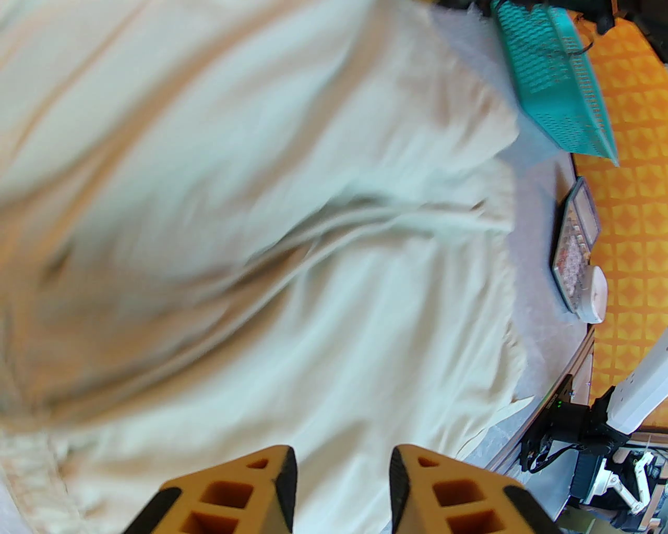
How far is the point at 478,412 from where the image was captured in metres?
0.294

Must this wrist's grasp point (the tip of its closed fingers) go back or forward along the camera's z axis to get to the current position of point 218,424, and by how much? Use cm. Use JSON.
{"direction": "forward", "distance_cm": 6.7}

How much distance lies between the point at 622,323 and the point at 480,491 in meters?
0.747

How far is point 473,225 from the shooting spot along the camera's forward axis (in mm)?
280

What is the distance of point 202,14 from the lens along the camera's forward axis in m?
0.144

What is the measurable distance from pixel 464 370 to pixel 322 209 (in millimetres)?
184

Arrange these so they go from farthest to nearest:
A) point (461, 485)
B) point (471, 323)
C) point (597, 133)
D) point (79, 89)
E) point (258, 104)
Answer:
1. point (597, 133)
2. point (471, 323)
3. point (258, 104)
4. point (79, 89)
5. point (461, 485)

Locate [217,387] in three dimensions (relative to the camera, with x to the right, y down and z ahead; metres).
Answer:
(-0.057, 0.054, 0.159)

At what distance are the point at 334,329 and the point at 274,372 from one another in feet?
0.143

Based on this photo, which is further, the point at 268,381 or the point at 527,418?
the point at 527,418

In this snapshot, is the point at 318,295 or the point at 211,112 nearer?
the point at 211,112

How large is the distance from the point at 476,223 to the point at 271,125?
0.193 m

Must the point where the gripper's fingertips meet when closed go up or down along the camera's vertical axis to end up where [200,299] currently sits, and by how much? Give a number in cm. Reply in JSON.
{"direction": "up", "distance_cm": 3.5}

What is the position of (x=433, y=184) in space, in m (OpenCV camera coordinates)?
(0.073, -0.068, 0.246)

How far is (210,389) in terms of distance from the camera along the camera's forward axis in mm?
156

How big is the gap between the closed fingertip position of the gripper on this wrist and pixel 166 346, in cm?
9.0

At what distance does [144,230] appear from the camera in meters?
0.138

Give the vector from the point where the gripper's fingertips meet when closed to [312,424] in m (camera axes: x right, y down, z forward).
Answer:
(-0.007, 0.040, 0.099)

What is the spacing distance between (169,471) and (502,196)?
0.346m

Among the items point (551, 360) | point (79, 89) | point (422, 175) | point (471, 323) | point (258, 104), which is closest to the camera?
point (79, 89)

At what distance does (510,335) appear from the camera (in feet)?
1.060

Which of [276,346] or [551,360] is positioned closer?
[276,346]

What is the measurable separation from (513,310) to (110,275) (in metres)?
0.349

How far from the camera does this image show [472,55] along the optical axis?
1.003 ft

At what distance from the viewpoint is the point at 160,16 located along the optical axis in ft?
0.426

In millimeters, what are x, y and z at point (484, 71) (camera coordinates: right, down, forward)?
(171, -233, 316)

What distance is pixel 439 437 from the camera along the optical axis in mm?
261
